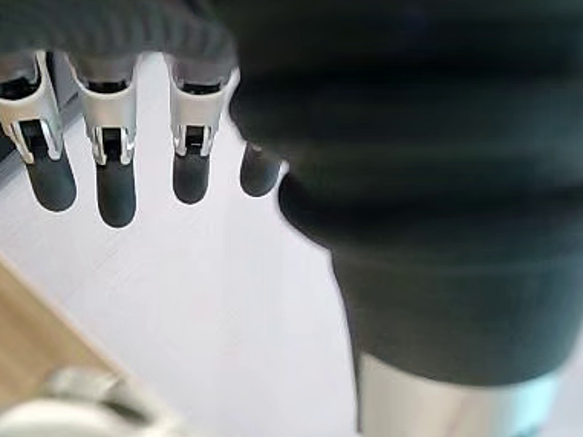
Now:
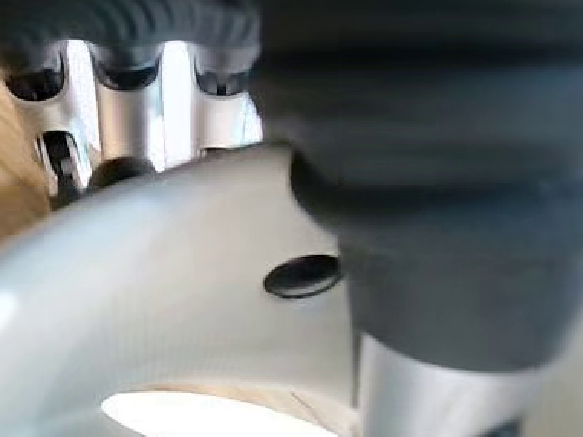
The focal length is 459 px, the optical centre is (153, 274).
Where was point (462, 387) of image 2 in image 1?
on the gripper
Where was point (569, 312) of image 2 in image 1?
on the gripper
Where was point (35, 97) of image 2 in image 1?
on the gripper
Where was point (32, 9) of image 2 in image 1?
on the gripper
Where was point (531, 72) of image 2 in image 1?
on the gripper
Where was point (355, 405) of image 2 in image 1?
on the gripper
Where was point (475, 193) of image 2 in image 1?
on the gripper
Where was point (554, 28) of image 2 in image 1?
on the gripper
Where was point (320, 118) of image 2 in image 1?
on the gripper
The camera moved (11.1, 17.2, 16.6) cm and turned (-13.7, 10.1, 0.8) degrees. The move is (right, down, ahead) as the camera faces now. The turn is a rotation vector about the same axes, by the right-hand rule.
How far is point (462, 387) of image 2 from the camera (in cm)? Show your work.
Match in image 1: it moves with the camera, so can't triangulate
Estimated depth ≈ 6.8 cm
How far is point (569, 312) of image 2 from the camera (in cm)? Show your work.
Match in image 1: it moves with the camera, so can't triangulate
Estimated depth ≈ 4.3 cm
